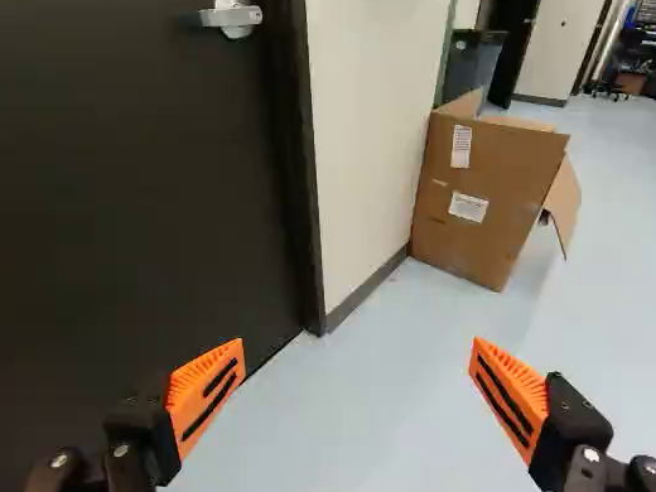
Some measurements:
[INFO] the spot at [468, 302] rearward offset from the spot at [201, 63]: 70.0 centimetres.
[INFO] depth of the spot at [638, 302]: 119.7 centimetres.
[INFO] more distant of the spot at [539, 346] / the spot at [559, 285]: The spot at [559, 285].
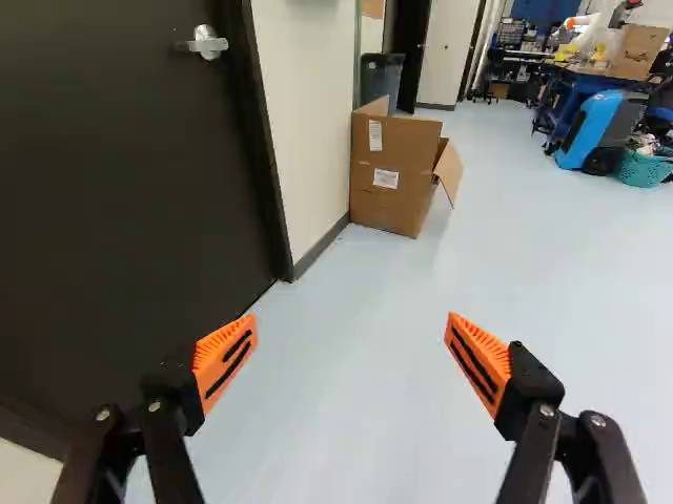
[INFO] depth of the spot at [279, 236]: 109.3 centimetres.
[INFO] more distant of the spot at [209, 423] / the spot at [526, 482]: The spot at [209, 423].
